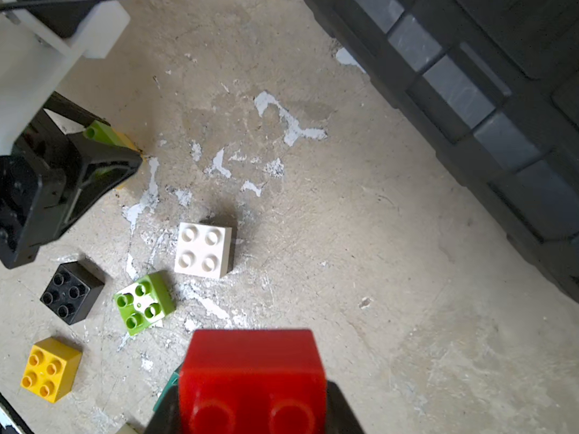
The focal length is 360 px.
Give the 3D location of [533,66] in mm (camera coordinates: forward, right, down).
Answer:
(189, 117, -69)

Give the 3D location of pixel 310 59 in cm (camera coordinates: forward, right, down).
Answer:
(27.3, 1.4, -11.2)

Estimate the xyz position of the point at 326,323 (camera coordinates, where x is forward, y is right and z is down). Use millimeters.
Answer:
(269, 25, 71)

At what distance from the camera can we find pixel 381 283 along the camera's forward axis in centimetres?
26.7

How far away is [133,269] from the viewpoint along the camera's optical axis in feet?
0.909

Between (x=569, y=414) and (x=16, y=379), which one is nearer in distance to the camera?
(x=569, y=414)

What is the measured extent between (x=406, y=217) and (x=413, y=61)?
104mm

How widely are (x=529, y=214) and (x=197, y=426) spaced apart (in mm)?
200

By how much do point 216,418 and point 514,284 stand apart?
0.813ft

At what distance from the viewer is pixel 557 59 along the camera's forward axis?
188 millimetres

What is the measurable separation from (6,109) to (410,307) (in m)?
0.266

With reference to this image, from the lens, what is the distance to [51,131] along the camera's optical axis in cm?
18.2

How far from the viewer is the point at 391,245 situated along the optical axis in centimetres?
26.7

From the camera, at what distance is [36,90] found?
15.3 cm

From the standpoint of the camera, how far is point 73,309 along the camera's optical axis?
259mm

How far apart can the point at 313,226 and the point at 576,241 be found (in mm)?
143

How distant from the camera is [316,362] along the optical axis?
0.084 m

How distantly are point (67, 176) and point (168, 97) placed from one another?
11.8cm

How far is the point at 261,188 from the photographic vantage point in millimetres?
273
